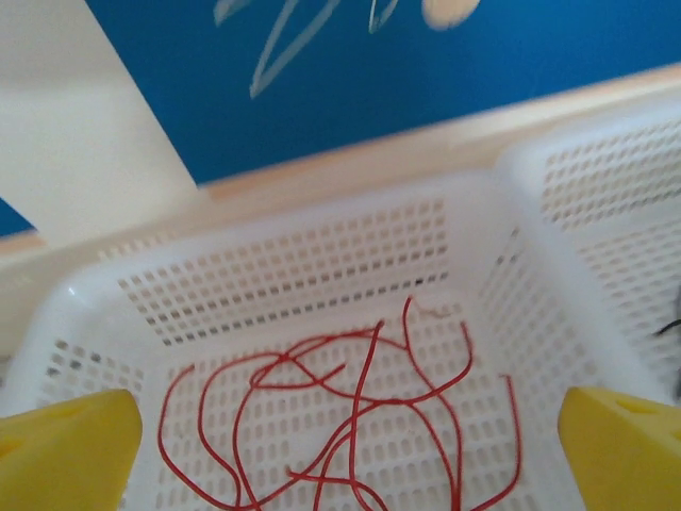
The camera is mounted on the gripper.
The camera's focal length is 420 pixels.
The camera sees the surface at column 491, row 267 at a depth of 12 in.
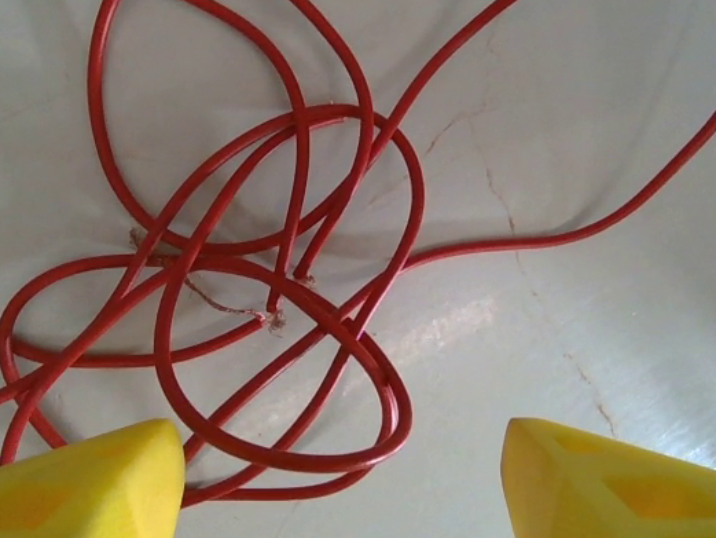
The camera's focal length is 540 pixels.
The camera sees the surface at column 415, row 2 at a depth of 5 in.
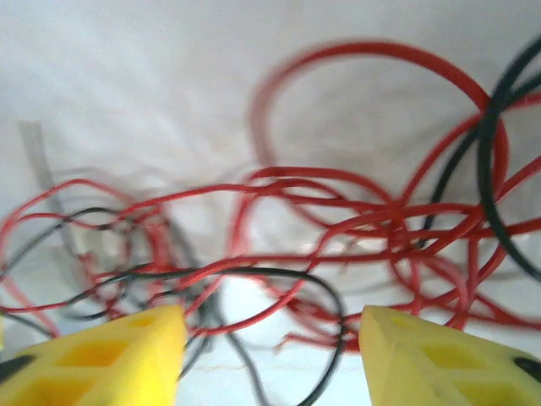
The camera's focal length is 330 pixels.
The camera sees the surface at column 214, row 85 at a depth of 6 in.
